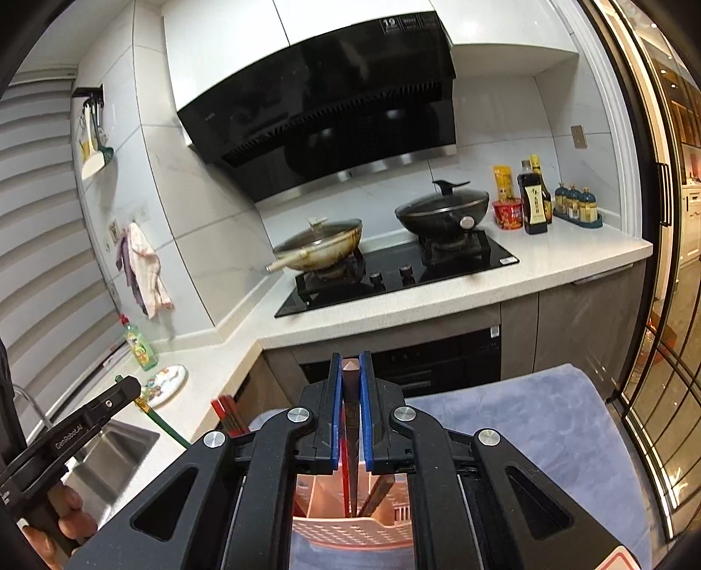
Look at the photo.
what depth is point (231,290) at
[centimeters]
88.9 cm

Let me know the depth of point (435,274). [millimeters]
759 mm

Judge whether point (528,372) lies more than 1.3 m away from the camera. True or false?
false

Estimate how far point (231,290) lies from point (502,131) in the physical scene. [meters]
1.281 m

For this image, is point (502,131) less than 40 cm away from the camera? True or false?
false

